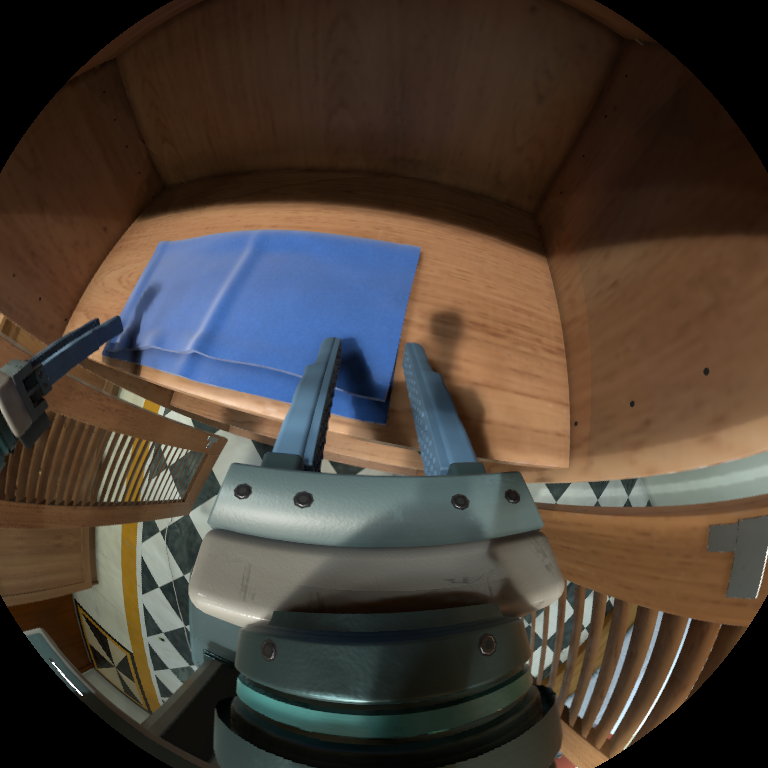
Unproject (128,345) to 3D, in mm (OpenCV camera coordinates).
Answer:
(-249, -37, 169)

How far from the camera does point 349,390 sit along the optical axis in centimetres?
17.4

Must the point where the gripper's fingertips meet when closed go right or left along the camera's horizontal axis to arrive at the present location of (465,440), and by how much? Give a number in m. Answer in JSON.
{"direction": "right", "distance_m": 0.037}

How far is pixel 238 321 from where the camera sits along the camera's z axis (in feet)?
0.617

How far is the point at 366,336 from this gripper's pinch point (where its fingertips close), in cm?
2.9

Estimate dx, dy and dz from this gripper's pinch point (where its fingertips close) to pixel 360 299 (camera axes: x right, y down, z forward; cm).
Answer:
(-1.1, -4.7, 3.5)

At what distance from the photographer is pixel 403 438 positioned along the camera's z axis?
17.9 centimetres

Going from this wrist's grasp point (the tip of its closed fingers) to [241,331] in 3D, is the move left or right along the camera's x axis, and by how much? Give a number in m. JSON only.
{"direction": "left", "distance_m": 0.105}

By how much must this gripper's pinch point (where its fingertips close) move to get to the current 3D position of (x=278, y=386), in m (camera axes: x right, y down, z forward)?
(-0.068, 0.022, 0.011)

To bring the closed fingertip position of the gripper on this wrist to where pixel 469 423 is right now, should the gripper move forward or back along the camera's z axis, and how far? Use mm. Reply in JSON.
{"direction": "forward", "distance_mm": 19}

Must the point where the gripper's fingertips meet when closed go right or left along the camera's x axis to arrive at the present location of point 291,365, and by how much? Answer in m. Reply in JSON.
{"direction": "left", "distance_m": 0.058}

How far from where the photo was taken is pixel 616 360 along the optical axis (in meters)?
0.146

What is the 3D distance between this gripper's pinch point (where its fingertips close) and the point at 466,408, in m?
0.082

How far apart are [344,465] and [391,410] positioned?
30.85 inches

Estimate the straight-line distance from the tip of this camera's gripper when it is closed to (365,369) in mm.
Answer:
20

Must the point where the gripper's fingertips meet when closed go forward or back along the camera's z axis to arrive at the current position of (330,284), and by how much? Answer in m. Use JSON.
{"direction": "forward", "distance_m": 0.038}

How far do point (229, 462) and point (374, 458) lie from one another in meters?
0.697

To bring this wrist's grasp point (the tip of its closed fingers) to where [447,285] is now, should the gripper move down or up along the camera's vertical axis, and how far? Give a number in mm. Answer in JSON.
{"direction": "up", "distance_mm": 70}

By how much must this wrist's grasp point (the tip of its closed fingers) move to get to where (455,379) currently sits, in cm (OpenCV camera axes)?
(6.2, 1.7, 2.9)

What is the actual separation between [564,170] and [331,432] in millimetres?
405
